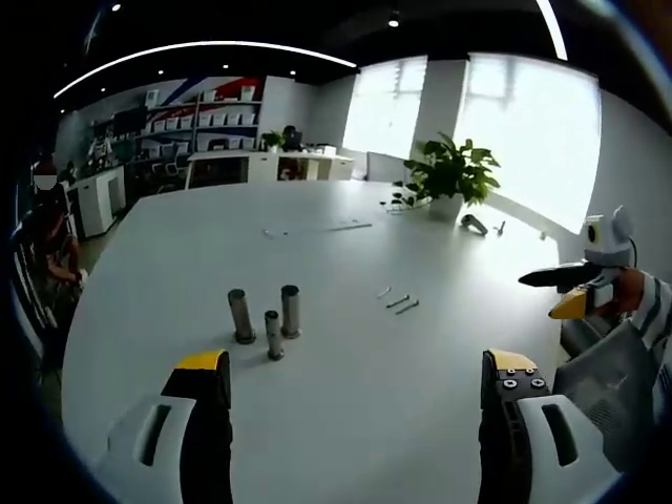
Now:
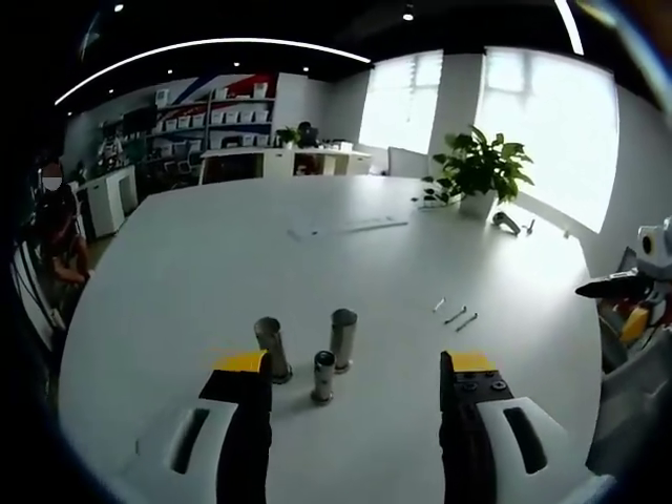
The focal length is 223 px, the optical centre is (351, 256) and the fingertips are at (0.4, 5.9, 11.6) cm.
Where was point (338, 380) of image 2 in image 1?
[288, 343]
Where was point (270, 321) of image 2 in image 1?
[238, 292]
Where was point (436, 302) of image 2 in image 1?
[381, 291]
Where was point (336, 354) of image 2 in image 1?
[286, 321]
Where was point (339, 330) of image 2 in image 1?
[286, 300]
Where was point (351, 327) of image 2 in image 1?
[295, 297]
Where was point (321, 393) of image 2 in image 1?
[274, 351]
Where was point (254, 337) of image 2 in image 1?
[228, 305]
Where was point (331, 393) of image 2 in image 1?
[281, 351]
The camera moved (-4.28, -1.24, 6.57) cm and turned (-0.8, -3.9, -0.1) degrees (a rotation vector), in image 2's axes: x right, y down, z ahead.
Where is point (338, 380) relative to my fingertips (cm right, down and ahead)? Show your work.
Match in image 1: (288, 343)
Lens distortion: too large to triangulate
Depth ≈ 17.6 cm
Right of the camera ≈ -1.2 cm
Down from the camera ≈ 11.1 cm
From the fingertips = (right, down, depth) - fingertips = (-1.2, 11.1, 17.6) - (0.4, 5.9, 11.6) = (-1.6, 5.2, 6.0) cm
If I closed now, would that point be between the fingertips? no
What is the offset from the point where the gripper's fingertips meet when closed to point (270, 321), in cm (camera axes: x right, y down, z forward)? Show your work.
Match in image 1: (238, 292)
Lens distortion: small
Corrected for the turn = (238, 292) rotated by (0.8, 3.9, 0.1) degrees = (257, 288)
Disparity in y = 288 - 321 = -33 px
Pixels from centre = 288 - 256 = 32 px
Depth = (focal length × move down - pixels from centre × move ahead) / disparity = (223 × (-1.24) - 32 × 6.57) / (-33) = (-276.52 - 210.24) / (-33) = -486.76 / (-33) = 14.8 cm
Right of the camera ≈ -5.9 cm
Down from the camera ≈ 4.7 cm
From the fingertips = (right, down, depth) - fingertips = (-5.9, 4.7, 14.8) - (0.4, 5.9, 11.6) = (-6.3, -1.2, 3.2) cm
If I closed now, would that point be between the fingertips? no
